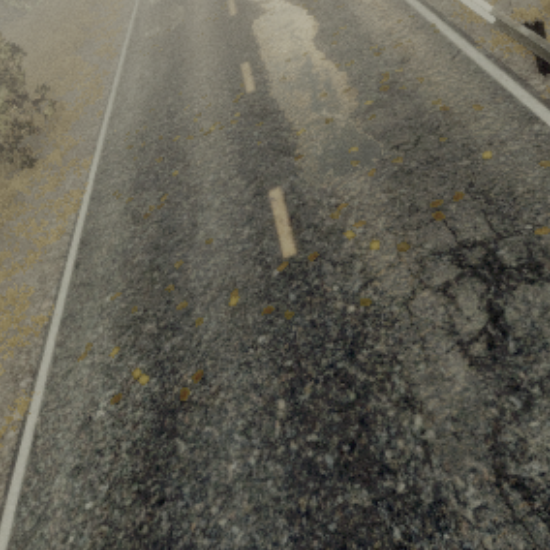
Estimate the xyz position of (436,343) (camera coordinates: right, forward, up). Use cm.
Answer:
(148, 628, -57)

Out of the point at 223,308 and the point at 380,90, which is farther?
the point at 380,90

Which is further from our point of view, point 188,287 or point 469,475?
point 188,287

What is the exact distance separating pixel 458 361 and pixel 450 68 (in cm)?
552

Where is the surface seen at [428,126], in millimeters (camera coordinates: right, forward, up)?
(2141, 8766, 2133)

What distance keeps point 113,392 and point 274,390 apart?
2.11 m

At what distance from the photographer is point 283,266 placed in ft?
25.6

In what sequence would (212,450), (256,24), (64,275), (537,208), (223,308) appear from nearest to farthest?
(212,450), (537,208), (223,308), (64,275), (256,24)

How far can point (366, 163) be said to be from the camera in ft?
28.4

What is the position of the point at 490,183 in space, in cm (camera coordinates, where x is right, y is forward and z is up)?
(251, 755, 115)

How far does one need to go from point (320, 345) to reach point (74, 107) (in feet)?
39.8

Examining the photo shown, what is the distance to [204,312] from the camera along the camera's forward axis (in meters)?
7.81

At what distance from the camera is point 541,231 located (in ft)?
22.2

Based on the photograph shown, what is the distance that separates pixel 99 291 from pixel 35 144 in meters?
7.96

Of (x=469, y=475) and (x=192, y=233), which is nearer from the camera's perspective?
(x=469, y=475)

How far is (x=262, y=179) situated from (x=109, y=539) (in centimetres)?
516

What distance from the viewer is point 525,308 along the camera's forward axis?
6214 mm

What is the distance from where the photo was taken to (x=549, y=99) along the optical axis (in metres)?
8.48

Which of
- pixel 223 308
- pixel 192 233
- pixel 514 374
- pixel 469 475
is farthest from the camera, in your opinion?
pixel 192 233

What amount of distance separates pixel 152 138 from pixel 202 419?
7.02 meters

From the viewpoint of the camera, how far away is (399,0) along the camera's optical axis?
12.3 meters

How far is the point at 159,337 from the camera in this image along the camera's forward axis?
783cm

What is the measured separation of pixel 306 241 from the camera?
798 cm
